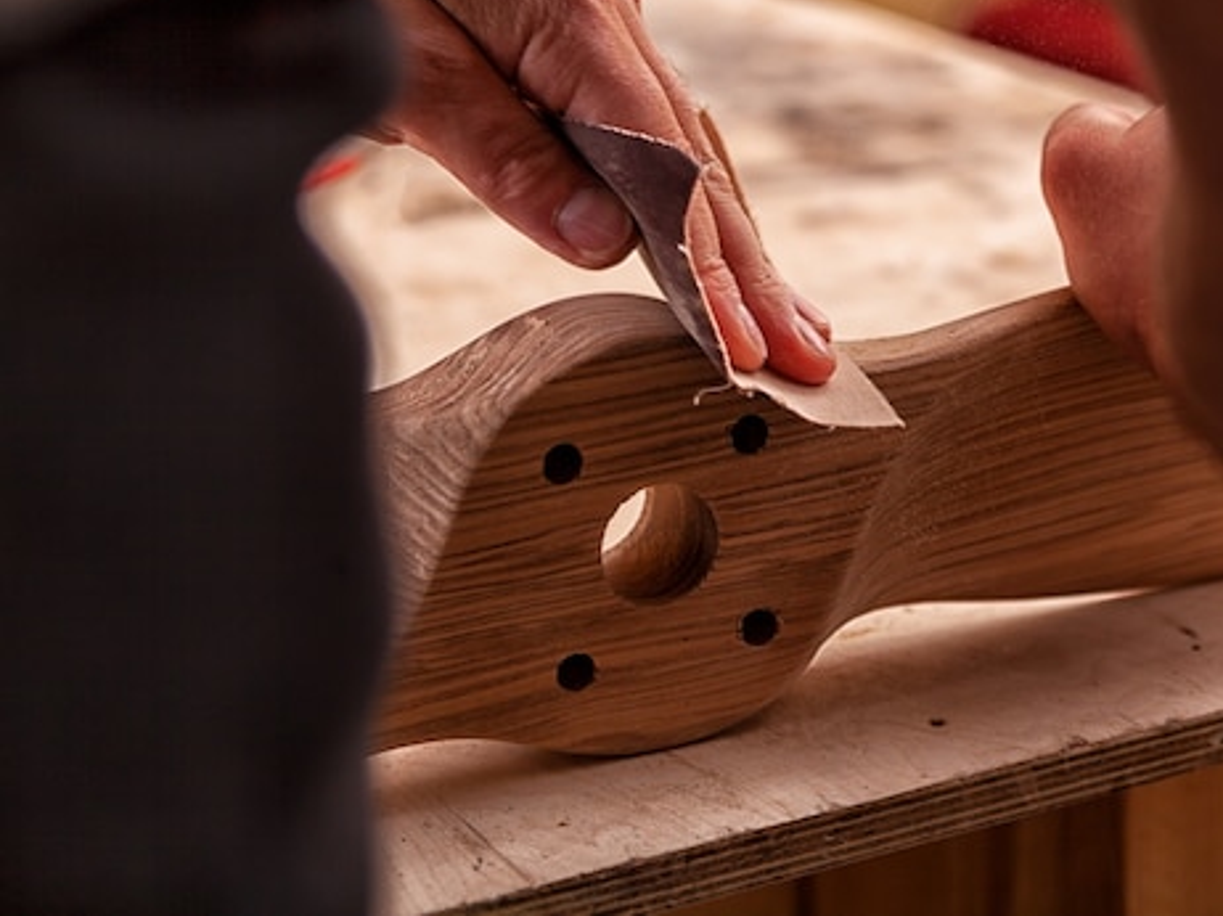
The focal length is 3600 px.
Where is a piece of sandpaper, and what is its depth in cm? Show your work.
Location: (676, 274)
Endpoints: (565, 117), (845, 427)
Apparent span = sqrt((845 - 565)^2 + (427 - 117)^2) = 418 px
Real span ≈ 11.2 cm
Distance from the camera = focal length * real span / apparent span = 3600 * 11.2 / 418 = 96.5 cm
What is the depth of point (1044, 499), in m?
1.02
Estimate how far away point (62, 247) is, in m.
0.67
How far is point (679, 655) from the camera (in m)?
0.97
